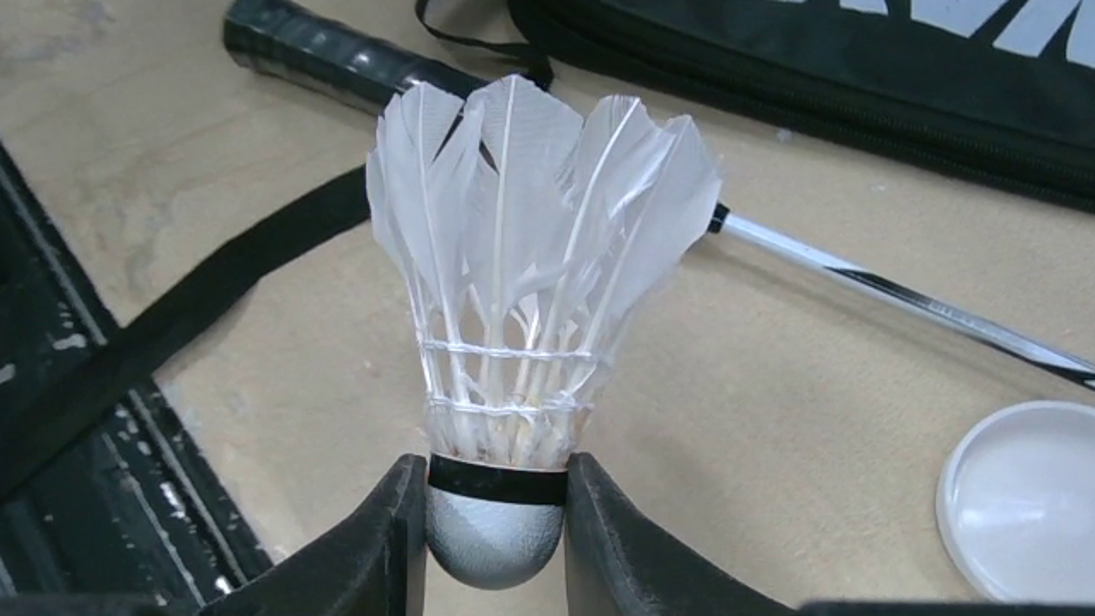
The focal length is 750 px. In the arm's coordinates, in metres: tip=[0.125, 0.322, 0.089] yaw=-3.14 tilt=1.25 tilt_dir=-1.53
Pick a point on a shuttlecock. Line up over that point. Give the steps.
Shuttlecock: at (538, 209)
Spot straight below the gripper: (496, 467)
Offset right in the image: about 0.012 m
Offset up in the image: about 0.030 m
Image right, in the arm's axes = (cos(yaw), sin(yaw)) = (cos(-3.14), sin(-3.14)) = (-1.000, -0.002)
Image up, in the arm's axes = (-sin(yaw), cos(yaw)) = (0.002, -1.000)
Move = offset right * image right + offset up * image up = 0.012 * (-1.000, -0.002) + 0.030 * (0.002, -1.000) = (-0.012, -0.030) m
Target = tip + move = (0.125, 0.322) + (-0.012, -0.030) = (0.113, 0.292) m
Distance to move = sqrt((-0.012)^2 + (-0.030)^2) = 0.032 m
Already lined up (within 0.02 m)? 0.032 >= 0.02, so no
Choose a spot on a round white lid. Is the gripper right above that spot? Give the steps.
Round white lid: at (1068, 509)
Spot straight below the gripper: (496, 467)
Offset right in the image: about 0.156 m
Offset up in the image: about 0.004 m
Image right, in the arm's axes = (cos(yaw), sin(yaw)) = (cos(-3.14), sin(-3.14)) = (-1.000, -0.002)
Image up, in the arm's axes = (-sin(yaw), cos(yaw)) = (0.002, -1.000)
Move = offset right * image right + offset up * image up = 0.156 * (-1.000, -0.002) + 0.004 * (0.002, -1.000) = (-0.156, -0.004) m
Target = tip + move = (0.125, 0.322) + (-0.156, -0.004) = (-0.031, 0.318) m
Distance to move = sqrt((-0.156)^2 + (-0.004)^2) = 0.156 m
Lined up (within 0.02 m)? 0.156 >= 0.02, so no
